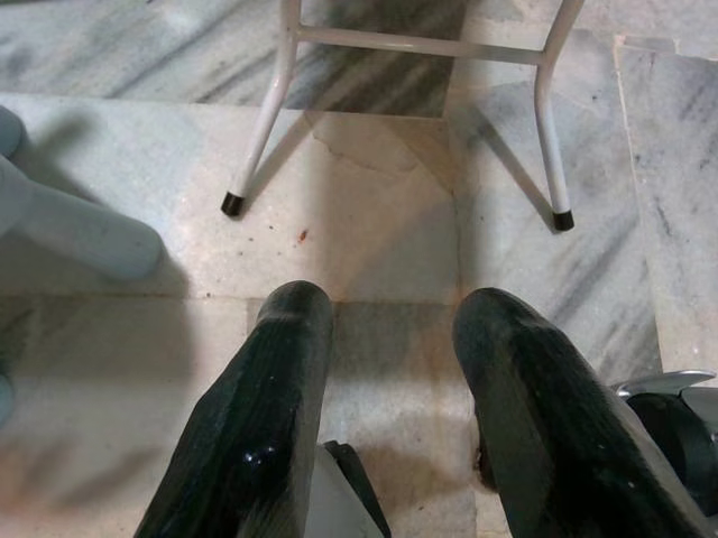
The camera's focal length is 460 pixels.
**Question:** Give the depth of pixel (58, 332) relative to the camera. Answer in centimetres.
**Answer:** 60.6 centimetres

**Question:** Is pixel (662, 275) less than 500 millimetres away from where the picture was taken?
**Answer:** no

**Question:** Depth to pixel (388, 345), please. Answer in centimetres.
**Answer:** 64.7 centimetres

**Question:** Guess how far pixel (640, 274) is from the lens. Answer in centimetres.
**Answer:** 71.0 centimetres

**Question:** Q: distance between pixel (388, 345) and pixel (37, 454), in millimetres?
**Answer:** 476 millimetres

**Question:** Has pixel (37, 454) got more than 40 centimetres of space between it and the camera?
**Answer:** yes

